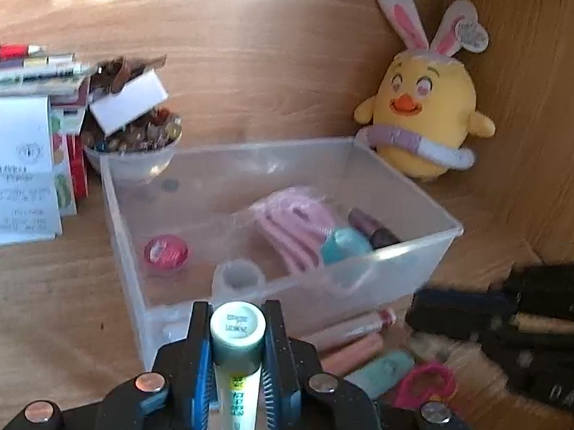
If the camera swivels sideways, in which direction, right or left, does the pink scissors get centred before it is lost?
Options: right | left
right
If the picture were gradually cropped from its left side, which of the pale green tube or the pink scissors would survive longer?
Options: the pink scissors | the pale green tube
the pink scissors
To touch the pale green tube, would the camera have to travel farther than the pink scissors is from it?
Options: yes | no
no
